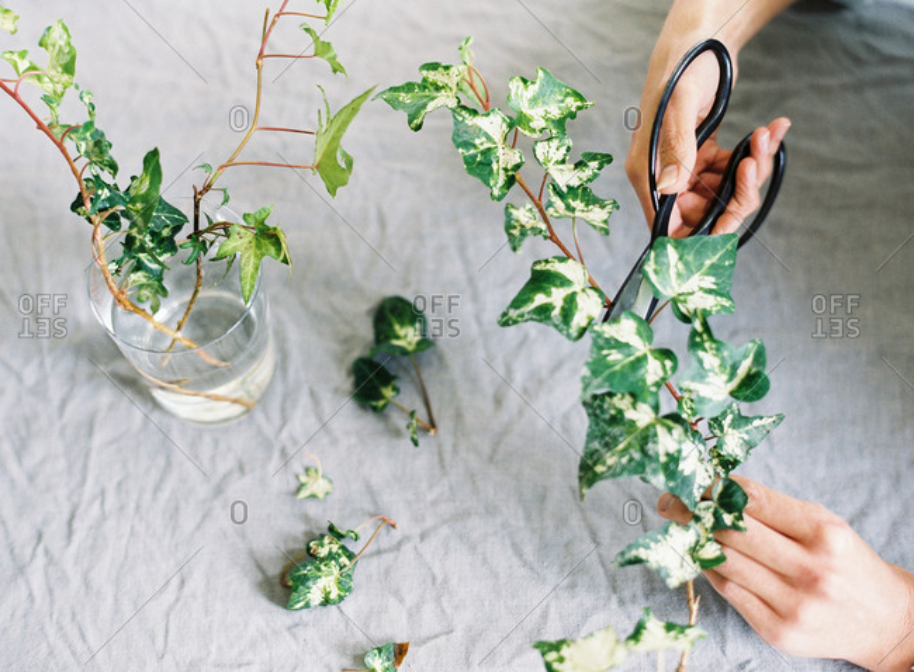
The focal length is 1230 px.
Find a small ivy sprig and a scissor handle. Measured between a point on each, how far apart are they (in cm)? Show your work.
Small ivy sprig: at (390, 345), depth ≈ 76.0 cm
Scissor handle: at (702, 127), depth ≈ 67.1 cm
Offset in the image plane ≈ 21.2 cm
Depth offset = 76.0 - 67.1 = 8.9 cm
Straight-line distance = sqrt(offset in the image plane^2 + depth offset^2) = sqrt(21.2^2 + 8.9^2) = 23.0 cm
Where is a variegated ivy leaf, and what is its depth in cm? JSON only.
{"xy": [641, 447], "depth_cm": 55.6}
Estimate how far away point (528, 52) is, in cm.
89.4
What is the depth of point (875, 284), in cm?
79.1
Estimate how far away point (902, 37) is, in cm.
87.6
